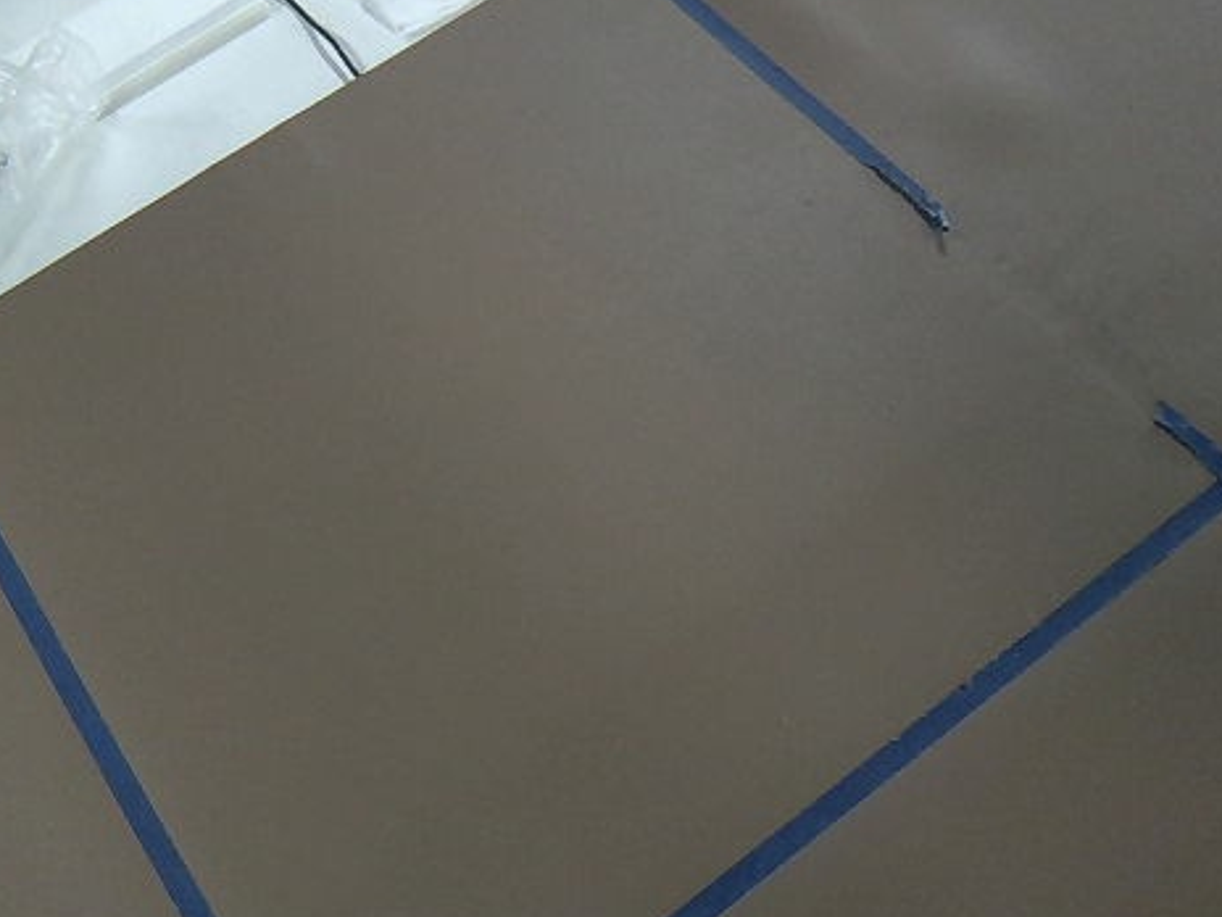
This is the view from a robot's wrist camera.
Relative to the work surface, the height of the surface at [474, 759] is 0.000 meters.
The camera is 0.434 meters above the work surface.
